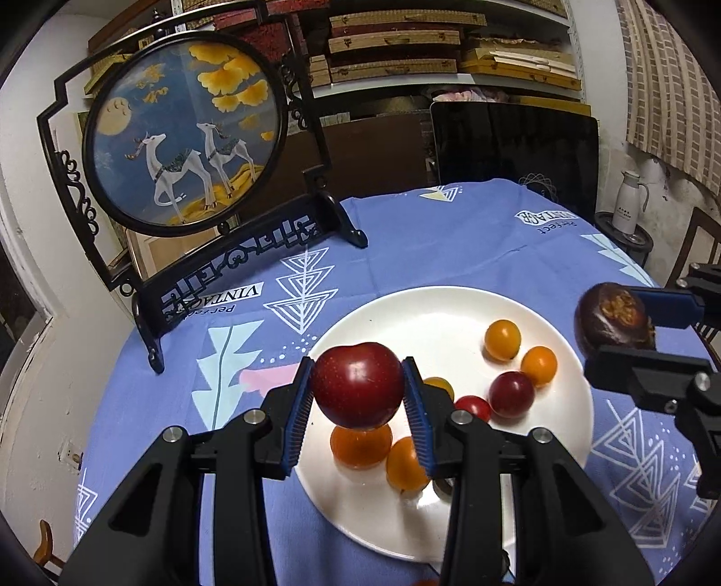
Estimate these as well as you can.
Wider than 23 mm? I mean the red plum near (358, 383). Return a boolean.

True

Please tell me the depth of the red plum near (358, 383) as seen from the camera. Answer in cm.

10 cm.

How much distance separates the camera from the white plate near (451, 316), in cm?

28 cm.

